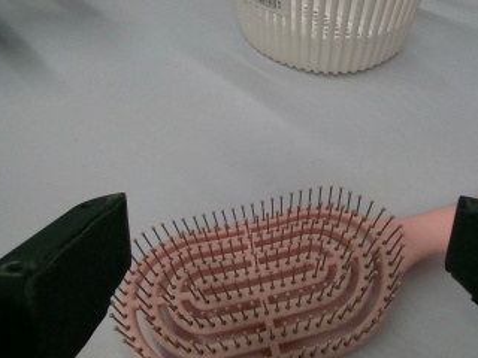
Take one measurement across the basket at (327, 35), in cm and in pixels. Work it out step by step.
Actual span ≈ 12.7 cm
Opposite edges: (245, 37), (407, 37)
Span in pixels = 407 − 245 = 162 px
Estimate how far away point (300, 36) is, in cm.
23.1
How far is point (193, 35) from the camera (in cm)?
30.4
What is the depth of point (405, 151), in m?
0.20
